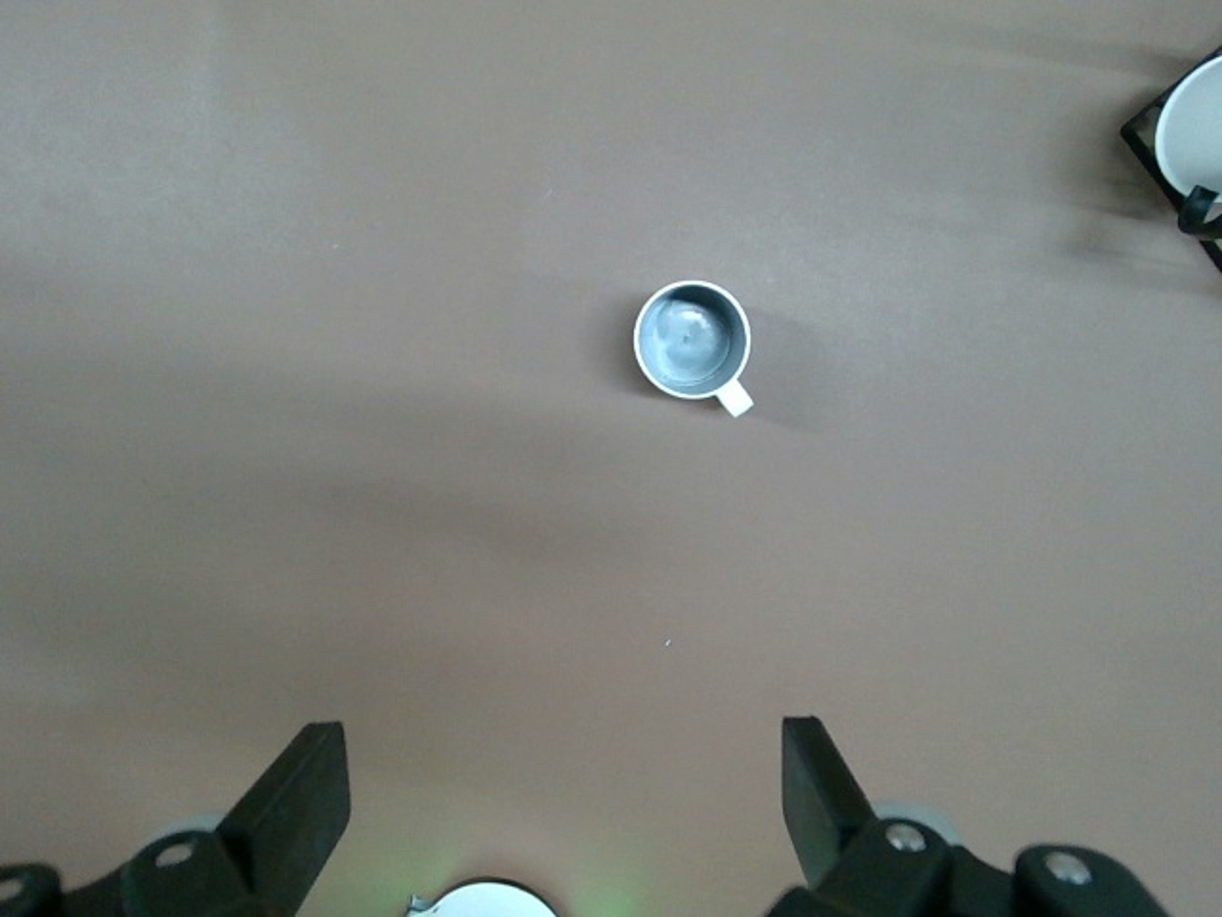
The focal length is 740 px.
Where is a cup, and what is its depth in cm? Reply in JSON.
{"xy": [694, 329], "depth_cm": 61.7}
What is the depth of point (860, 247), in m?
0.599
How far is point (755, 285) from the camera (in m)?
0.611
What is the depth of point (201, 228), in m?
0.635
